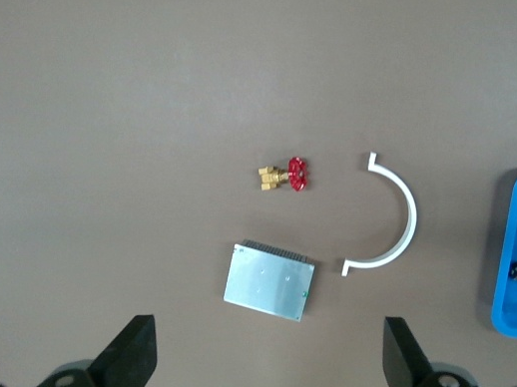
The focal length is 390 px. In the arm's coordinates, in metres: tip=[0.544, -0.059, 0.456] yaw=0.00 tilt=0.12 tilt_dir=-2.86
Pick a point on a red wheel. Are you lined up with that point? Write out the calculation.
Red wheel: pixel (297, 170)
Going straight down, the gripper lands at: (321, 195)
Error right in the image: about -0.033 m
Error up in the image: about 0.043 m
Image right, in the arm's axes = (cos(yaw), sin(yaw)) = (cos(0.00), sin(0.00)) = (1.000, 0.000)
Image up, in the arm's axes = (-sin(yaw), cos(yaw)) = (0.000, 1.000)
Move = error right * image right + error up * image up = -0.033 * (1.000, 0.000) + 0.043 * (0.000, 1.000) = (-0.033, 0.043) m
New position = tip + move = (0.544, -0.059) + (-0.033, 0.043) = (0.511, -0.016) m
Distance to move = sqrt((-0.033)^2 + 0.043^2) = 0.054 m
Lined up (within 0.02 m)? 0.054 >= 0.02, so no
